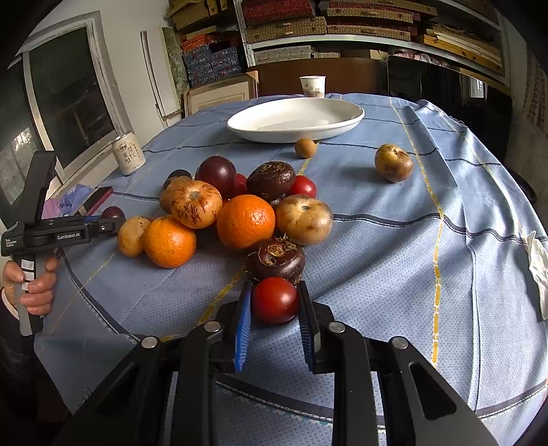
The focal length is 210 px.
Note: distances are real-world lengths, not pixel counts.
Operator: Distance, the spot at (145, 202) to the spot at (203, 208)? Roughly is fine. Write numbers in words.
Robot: Nineteen centimetres
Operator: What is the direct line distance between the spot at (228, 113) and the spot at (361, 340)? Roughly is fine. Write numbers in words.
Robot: Sixty-eight centimetres
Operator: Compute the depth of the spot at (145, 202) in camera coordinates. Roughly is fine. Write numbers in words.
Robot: Twenty-seven centimetres
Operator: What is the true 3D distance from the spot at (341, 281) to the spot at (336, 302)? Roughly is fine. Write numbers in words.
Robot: Two centimetres
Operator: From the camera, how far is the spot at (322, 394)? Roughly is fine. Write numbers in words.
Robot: Eight centimetres
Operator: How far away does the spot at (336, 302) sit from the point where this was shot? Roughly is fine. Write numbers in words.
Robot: Twelve centimetres
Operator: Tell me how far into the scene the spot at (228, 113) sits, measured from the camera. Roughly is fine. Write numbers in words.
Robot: Fifty-seven centimetres
